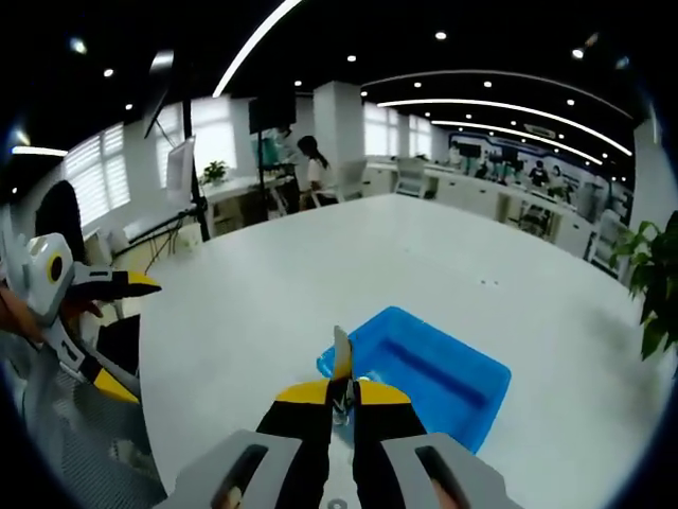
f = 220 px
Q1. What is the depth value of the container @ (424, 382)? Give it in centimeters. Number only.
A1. 22.2

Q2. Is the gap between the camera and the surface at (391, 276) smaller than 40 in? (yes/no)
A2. Yes

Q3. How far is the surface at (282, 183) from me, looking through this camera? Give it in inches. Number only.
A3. 81.2

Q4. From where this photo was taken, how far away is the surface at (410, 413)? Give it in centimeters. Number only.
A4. 6.8

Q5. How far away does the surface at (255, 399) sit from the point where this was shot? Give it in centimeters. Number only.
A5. 20.8

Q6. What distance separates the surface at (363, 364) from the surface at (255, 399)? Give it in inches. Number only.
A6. 5.2

